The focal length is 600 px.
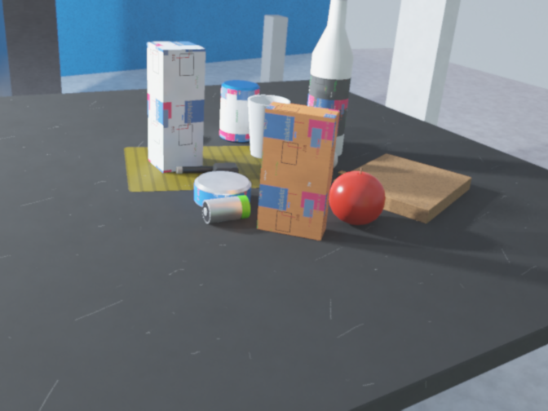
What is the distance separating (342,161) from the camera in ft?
3.701

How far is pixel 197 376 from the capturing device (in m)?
0.555

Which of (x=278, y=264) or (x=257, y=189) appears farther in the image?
(x=257, y=189)

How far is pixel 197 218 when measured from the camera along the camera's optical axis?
86.0cm

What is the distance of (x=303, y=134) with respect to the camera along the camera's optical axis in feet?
2.529

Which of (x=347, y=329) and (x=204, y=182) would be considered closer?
(x=347, y=329)

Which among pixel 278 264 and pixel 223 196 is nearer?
pixel 278 264

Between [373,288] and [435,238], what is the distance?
18.4cm

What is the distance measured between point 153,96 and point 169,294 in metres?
0.426

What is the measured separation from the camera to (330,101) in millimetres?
1101

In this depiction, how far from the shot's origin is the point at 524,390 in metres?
1.599

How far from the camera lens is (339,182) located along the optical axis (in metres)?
0.855

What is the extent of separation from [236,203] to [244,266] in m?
0.129

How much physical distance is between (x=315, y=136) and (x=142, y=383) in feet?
1.239

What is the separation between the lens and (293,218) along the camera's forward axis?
0.820 m

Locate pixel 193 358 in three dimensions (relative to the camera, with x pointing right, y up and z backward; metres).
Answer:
(-0.077, -0.147, -0.577)

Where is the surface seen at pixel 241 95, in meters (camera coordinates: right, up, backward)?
(-0.061, 0.209, -1.141)
